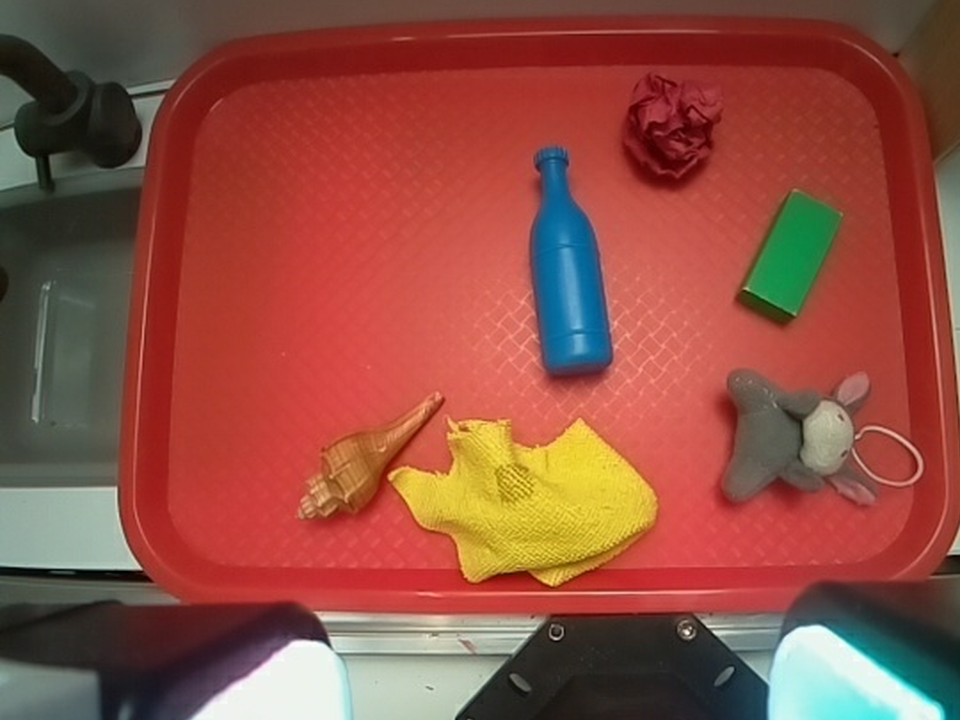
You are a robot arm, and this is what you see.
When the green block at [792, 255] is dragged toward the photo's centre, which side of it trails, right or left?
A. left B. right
B
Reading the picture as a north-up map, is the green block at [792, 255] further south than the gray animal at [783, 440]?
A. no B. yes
A
